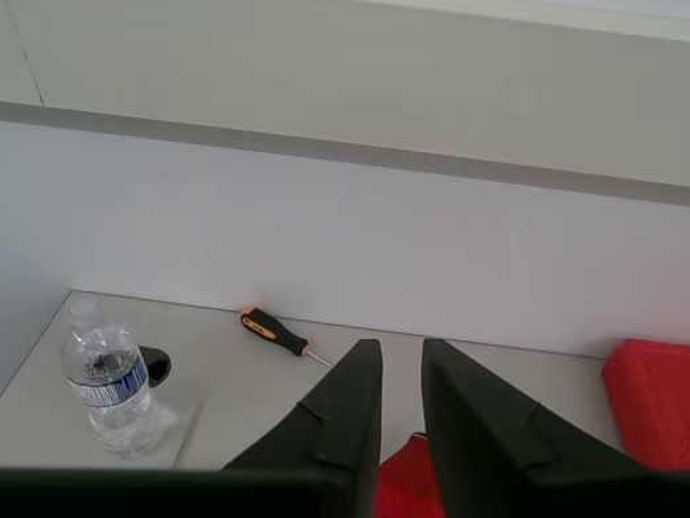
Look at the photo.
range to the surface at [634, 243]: 55.8 centimetres.
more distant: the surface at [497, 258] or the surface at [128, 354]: The surface at [497, 258].
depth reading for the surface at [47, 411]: 58.1 centimetres.
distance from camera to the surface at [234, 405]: 60.4 centimetres.
